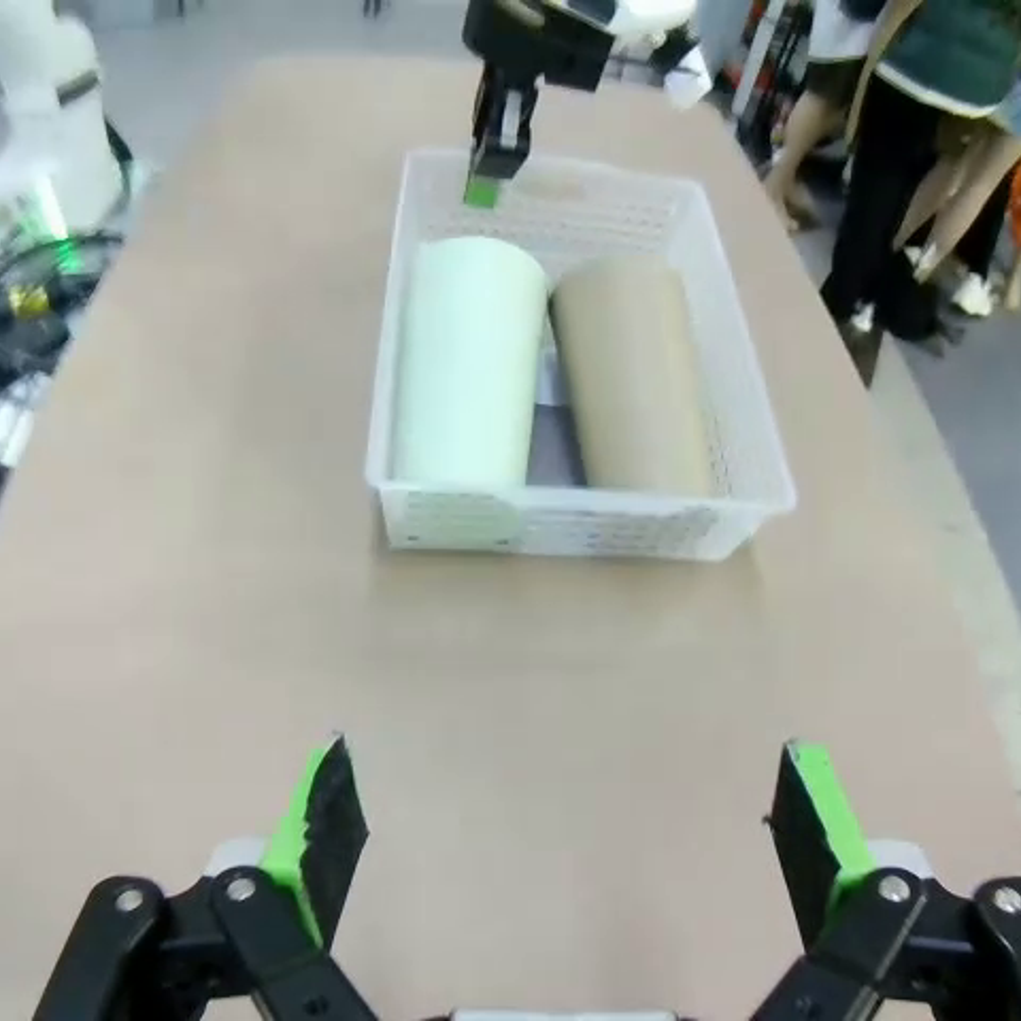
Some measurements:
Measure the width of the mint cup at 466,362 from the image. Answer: Somewhere near 7.3 centimeters.
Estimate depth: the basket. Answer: Looks like 38.3 centimeters.
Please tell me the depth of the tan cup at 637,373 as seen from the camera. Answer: I'd say 40.7 centimeters.
